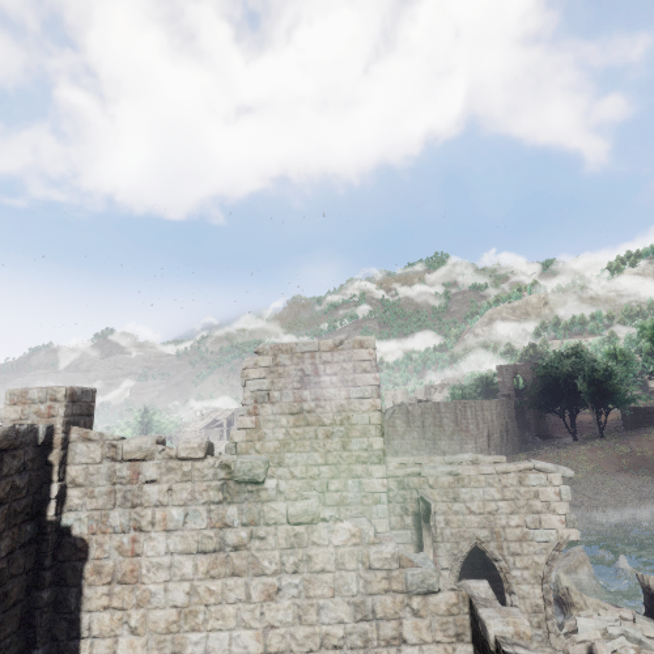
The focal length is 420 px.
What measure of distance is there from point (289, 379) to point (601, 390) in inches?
1751

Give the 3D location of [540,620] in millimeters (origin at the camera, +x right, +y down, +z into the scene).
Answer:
(6668, 9204, 13189)

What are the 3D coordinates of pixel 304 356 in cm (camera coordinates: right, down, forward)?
(-80, 108, 1458)

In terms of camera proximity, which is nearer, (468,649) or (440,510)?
(468,649)

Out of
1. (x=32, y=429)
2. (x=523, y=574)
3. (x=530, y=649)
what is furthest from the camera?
(x=523, y=574)

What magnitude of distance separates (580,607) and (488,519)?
6057mm

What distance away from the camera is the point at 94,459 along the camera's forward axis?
9160 millimetres

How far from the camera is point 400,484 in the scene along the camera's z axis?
47.4ft

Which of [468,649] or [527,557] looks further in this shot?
[527,557]

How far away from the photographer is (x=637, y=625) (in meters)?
12.8

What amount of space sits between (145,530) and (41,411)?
11.3 feet

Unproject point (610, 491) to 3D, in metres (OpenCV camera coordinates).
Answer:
(23.21, 13.58, 34.56)

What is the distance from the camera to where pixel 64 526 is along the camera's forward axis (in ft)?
29.0

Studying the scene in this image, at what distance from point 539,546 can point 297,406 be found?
8.99 metres

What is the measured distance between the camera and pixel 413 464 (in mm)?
17521

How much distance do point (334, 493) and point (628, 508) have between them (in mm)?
30093

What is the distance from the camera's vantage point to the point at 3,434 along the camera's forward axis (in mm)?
7615

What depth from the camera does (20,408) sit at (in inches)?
358

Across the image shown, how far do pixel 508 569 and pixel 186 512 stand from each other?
1059 centimetres

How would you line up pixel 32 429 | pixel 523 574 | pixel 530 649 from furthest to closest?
pixel 523 574
pixel 32 429
pixel 530 649

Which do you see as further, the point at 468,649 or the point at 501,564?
the point at 501,564

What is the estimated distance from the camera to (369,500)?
1343cm

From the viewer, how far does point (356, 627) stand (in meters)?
8.58
